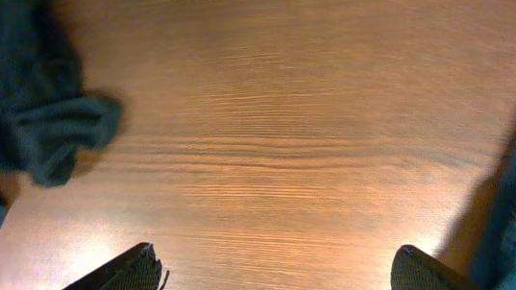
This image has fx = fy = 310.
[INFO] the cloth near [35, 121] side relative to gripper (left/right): left
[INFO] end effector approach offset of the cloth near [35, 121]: 23.6 cm
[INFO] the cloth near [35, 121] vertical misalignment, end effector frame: down: 4.1 cm
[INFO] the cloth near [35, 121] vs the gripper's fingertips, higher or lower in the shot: higher
